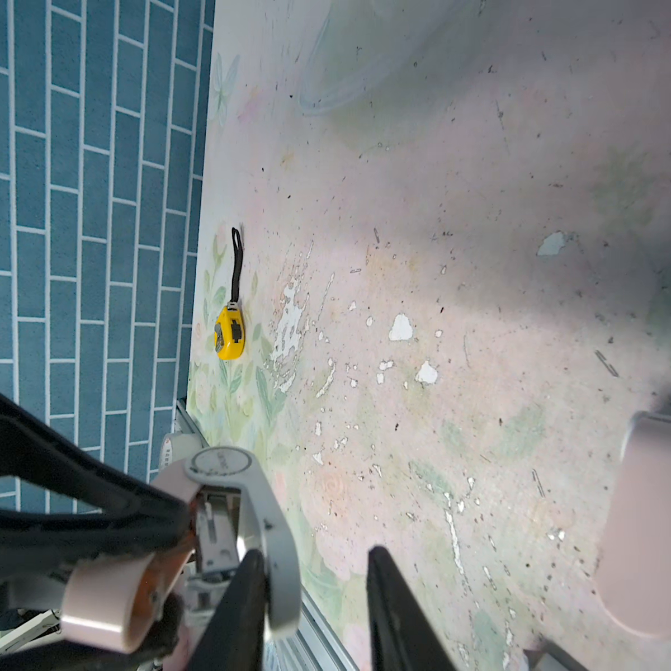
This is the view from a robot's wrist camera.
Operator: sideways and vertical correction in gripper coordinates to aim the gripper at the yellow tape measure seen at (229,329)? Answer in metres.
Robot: left: 0.095 m, down: 0.101 m
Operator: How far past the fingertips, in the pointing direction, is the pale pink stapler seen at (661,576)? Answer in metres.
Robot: 0.009 m
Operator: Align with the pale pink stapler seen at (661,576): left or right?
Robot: right
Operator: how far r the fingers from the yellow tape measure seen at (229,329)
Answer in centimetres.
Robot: 39.2 cm
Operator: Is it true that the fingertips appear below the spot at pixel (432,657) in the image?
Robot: no
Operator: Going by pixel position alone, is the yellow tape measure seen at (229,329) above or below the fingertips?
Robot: above
